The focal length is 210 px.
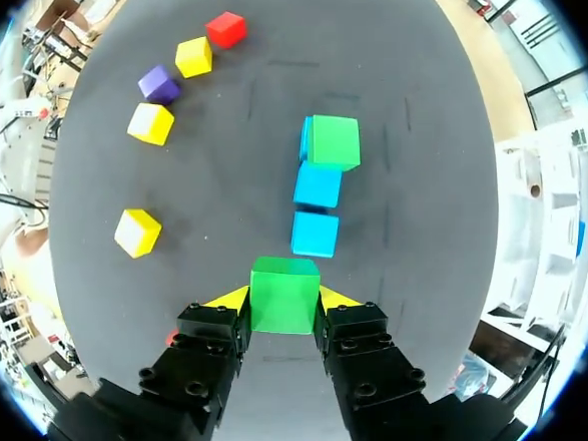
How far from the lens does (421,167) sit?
0.604 ft

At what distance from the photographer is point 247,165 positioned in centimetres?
17.4

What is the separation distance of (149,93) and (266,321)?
207mm

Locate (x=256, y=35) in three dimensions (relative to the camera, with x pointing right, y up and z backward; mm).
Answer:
(-40, 206, -166)

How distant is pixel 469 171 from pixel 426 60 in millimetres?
158

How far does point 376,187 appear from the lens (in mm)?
182

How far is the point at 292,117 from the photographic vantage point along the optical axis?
0.174 metres

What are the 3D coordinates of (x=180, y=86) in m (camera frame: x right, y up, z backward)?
(-0.118, 0.138, -0.164)

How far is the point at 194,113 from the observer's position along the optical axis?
0.550 feet

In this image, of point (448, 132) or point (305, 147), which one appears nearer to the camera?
point (305, 147)

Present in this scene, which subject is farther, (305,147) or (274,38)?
(274,38)

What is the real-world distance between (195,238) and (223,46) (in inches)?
8.07

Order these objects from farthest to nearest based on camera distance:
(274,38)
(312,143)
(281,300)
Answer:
(274,38)
(312,143)
(281,300)

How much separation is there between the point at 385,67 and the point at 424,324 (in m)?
0.300

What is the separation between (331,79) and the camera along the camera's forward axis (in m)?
0.174

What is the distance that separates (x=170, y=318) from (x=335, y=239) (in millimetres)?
181

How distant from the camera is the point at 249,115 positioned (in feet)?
0.563

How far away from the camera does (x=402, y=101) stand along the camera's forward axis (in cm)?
18.0

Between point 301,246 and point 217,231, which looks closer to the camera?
point 301,246

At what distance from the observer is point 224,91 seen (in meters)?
0.168

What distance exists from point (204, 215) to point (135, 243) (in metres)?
0.068

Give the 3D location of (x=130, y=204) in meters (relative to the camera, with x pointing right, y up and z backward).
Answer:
(-0.165, 0.014, -0.167)

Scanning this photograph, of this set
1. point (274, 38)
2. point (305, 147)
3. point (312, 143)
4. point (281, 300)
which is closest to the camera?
point (281, 300)
